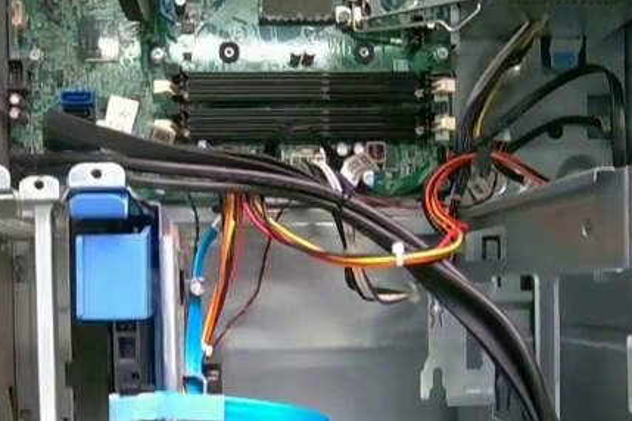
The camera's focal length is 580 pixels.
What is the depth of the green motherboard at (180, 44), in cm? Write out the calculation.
Actual size ≈ 24.2 cm
Edges: (9, 44), (448, 44)
Size in the image = 448 - 9 = 439 px
Distance from the camera = focal length · actual size / size in the image = 580 · 24.2 / 439 = 32.0 cm
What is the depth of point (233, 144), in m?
0.32
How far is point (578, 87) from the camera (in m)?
0.34
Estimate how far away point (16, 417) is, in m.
0.32
